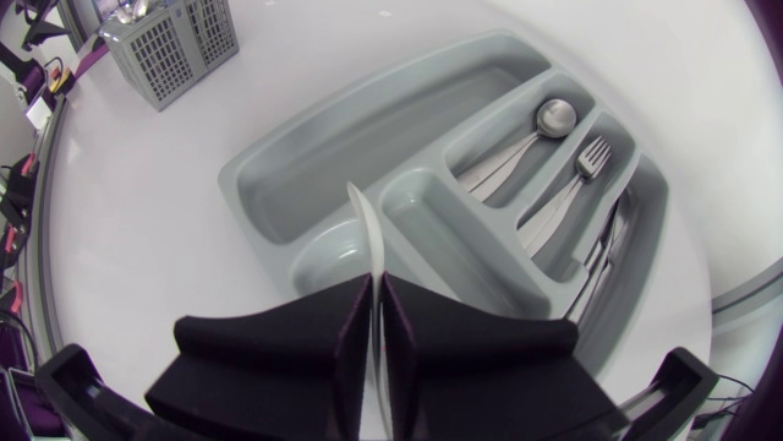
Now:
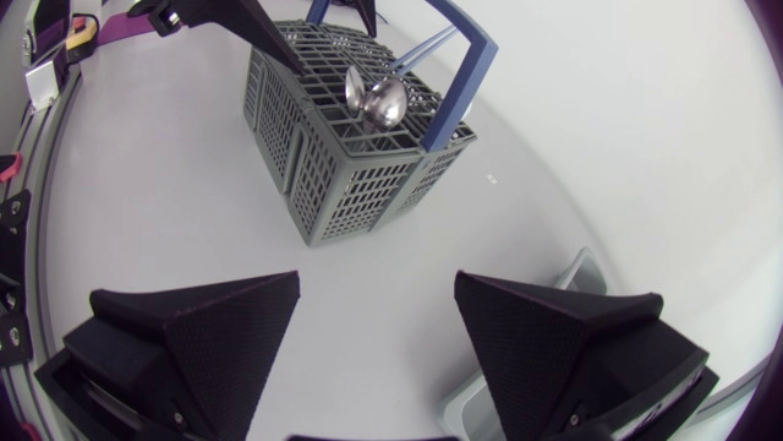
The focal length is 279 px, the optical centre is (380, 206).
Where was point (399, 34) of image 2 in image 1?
out of view
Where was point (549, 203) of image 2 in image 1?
[481, 23]
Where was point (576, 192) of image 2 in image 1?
[528, 14]
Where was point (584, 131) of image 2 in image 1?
out of view
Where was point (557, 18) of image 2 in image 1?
out of view
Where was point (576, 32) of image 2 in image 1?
out of view
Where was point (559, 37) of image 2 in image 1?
out of view
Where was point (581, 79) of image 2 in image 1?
out of view
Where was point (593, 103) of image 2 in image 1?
out of view
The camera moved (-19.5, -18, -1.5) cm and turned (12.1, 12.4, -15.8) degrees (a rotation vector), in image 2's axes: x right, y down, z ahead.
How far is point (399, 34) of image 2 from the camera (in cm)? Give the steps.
Match in image 1: out of view, so can't triangulate
Depth ≈ 78.5 cm
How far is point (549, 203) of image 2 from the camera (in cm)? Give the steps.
Match in image 1: (481, 23)
Lens distortion: too large to triangulate
Depth ≈ 50.0 cm
